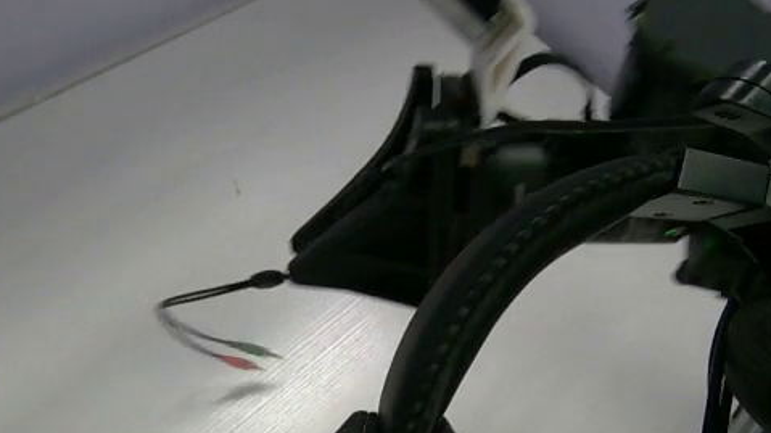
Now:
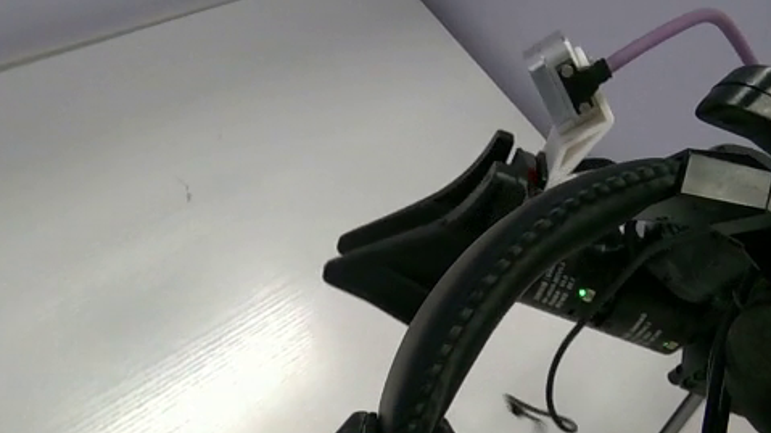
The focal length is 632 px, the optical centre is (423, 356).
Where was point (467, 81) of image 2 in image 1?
hidden
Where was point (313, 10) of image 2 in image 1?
out of view
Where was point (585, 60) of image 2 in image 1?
moved
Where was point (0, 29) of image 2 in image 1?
[46, 56]
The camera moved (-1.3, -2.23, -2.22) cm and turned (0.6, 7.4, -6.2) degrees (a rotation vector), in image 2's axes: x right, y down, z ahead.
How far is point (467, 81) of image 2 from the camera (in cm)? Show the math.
Same point in image 1: hidden, so can't triangulate
Estimated depth ≈ 82.8 cm
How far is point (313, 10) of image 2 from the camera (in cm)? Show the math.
Same point in image 1: out of view, so can't triangulate
Estimated depth ≈ 76.8 cm
